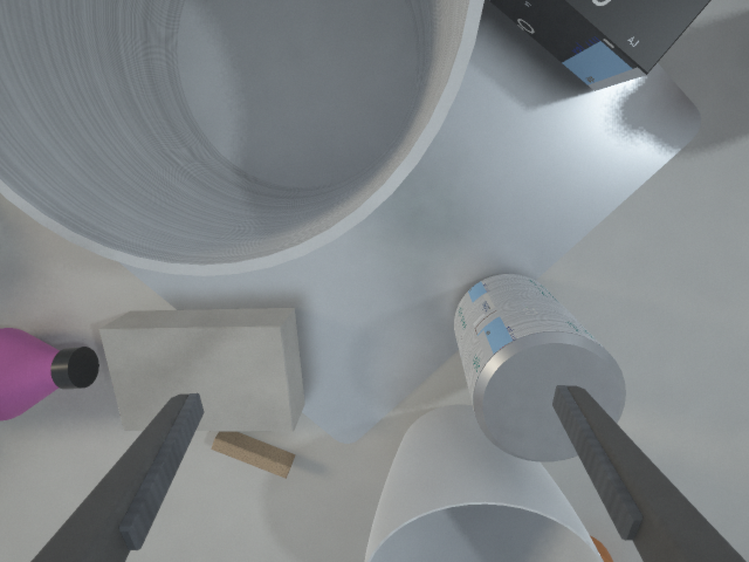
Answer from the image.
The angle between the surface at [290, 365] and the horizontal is 88 deg.
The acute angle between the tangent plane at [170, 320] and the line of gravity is 0 deg.
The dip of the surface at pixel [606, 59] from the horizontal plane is 90 deg.
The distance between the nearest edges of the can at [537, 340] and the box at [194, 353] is 11.8 cm.
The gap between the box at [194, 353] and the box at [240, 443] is 2.1 cm.
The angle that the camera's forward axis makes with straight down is 17 deg.
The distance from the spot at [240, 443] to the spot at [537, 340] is 26.0 cm.
